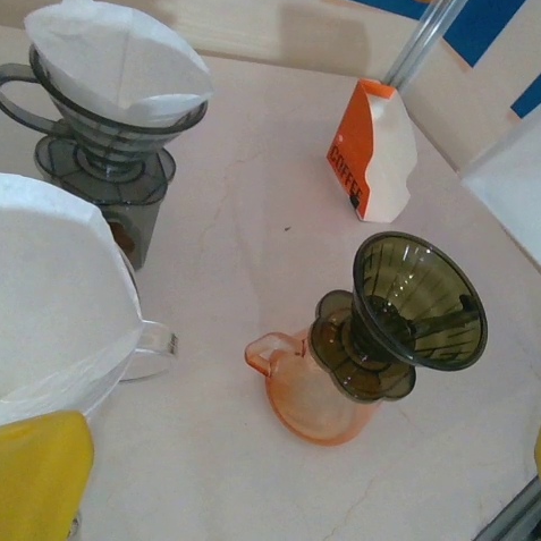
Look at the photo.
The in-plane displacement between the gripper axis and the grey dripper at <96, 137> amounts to 13.1 centimeters left and 2.7 centimeters up.
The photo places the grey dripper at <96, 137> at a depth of 27.0 centimeters.
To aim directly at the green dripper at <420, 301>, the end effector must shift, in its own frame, down.
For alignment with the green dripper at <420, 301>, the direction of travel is right.
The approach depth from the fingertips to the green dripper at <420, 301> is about 23.1 centimeters.
